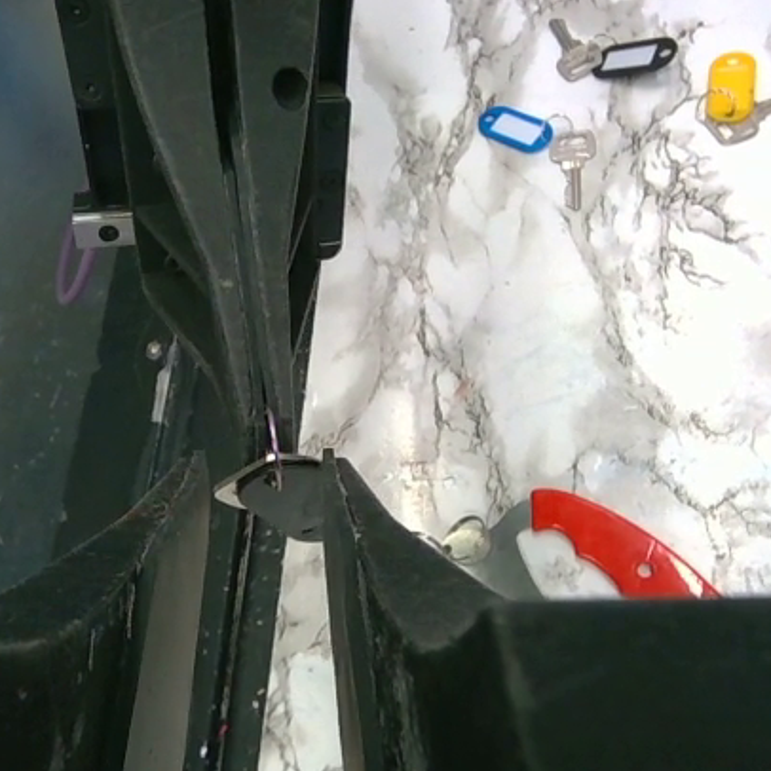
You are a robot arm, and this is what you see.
### After a horizontal flip of this frame, like a selfie preview, where would the blue tag located at 507,126 appear: right or left? Answer in JSON.
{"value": "left"}

### If you guide a person facing the camera toward the black-tagged key located at 642,57 by clock directions, with 12 straight ahead, is it closer to 9 o'clock or 3 o'clock? Answer in JSON.
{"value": "9 o'clock"}

### With the picture turned half a revolution, where would the gripper lie relative to the blue tag located at 507,126, right or left? Answer in JSON.
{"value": "right"}

### Which side edge of the image, right or left, would the black-tagged key located at 642,57 reach if pushed sideways along the longest route out? Answer in JSON.
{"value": "left"}

### To approach the yellow-tagged key located at 732,73 from its side facing away from the gripper, should you come in from the right or left, in the camera's view? Answer in JSON.
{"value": "right"}

